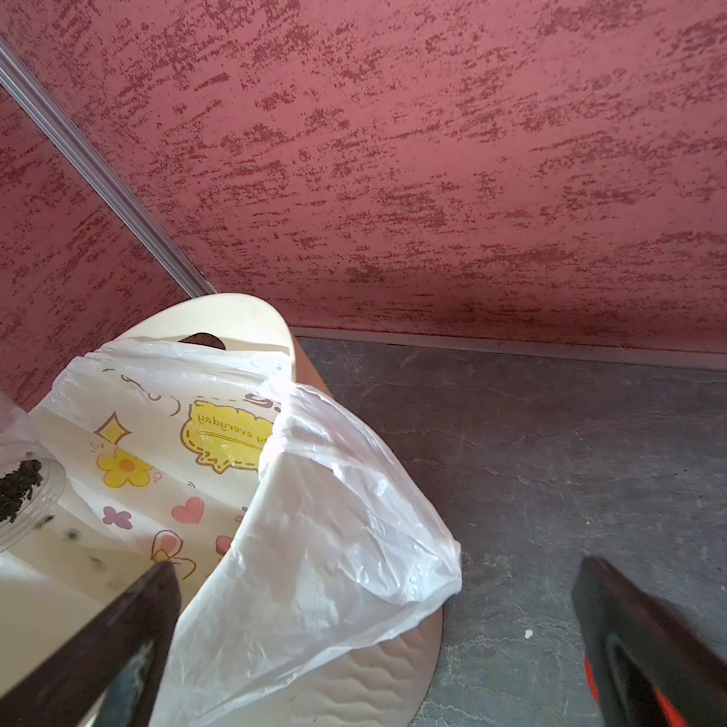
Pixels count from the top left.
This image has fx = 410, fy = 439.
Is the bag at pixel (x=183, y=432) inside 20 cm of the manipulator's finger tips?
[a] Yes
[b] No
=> b
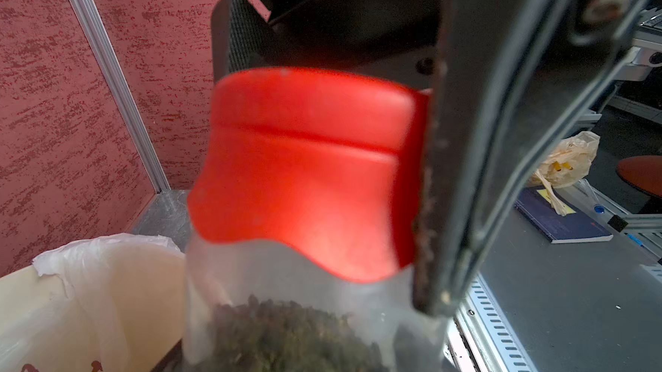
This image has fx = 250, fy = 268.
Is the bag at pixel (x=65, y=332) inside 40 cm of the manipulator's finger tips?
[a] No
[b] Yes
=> b
